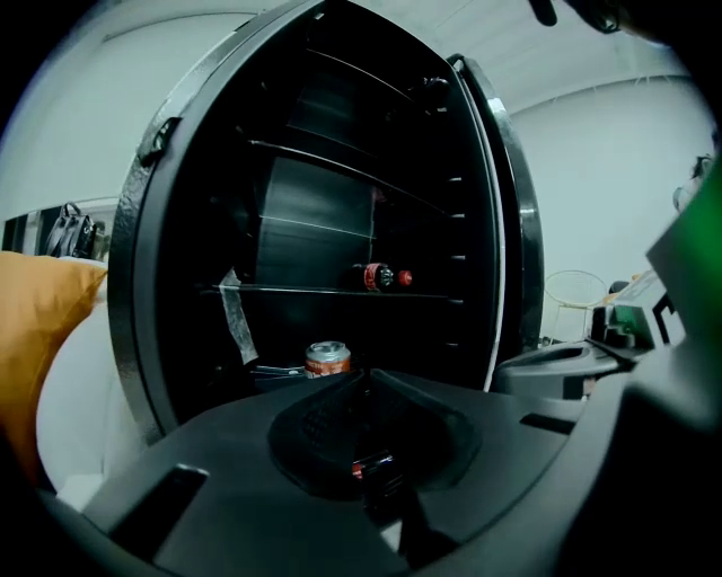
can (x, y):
(327, 360)
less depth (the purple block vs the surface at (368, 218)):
Not in the image.
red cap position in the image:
(406, 277)
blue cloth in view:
No.
